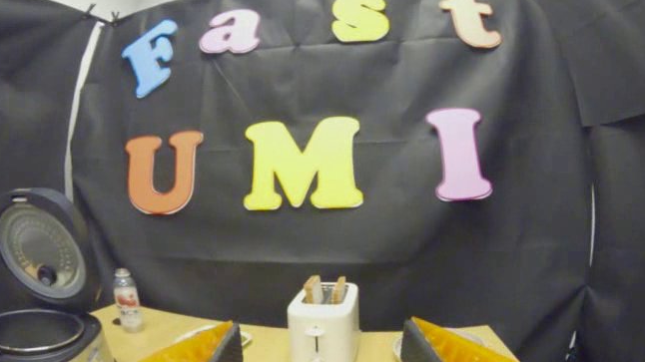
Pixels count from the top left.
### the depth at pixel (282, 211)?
931 millimetres

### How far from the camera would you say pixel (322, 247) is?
886 millimetres

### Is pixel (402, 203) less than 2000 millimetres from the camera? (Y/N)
Y

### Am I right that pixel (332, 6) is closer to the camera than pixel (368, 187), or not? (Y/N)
N

